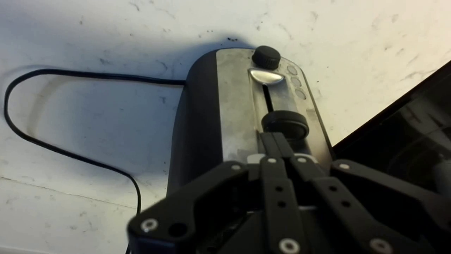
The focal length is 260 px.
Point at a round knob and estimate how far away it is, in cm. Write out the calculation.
Location: (267, 57)
Opposite edges: (253, 53), (279, 61)
Size in pixels = √((279 − 253)² + (61 − 53)²) = 27 px
Actual size ≈ 2.7 cm
Distance = focal length × actual size ÷ size in pixels = 260 × 2.7 ÷ 27 = 26.0 cm
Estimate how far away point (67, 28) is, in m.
0.277
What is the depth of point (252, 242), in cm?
8.1
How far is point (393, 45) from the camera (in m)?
0.305
